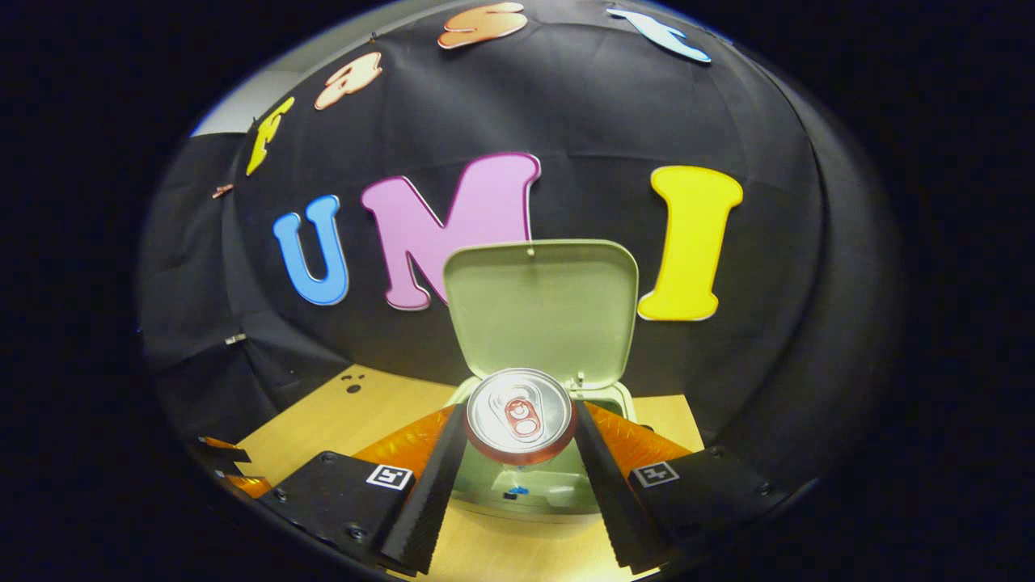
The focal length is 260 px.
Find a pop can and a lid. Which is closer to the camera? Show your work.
Pop can: pixel (519, 402), depth ≈ 11.2 cm
Lid: pixel (540, 293), depth ≈ 25.2 cm
Depths: 11.2 < 25.2
Closer: pop can
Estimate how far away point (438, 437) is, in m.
0.099
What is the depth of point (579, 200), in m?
0.348
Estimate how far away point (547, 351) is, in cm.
28.6
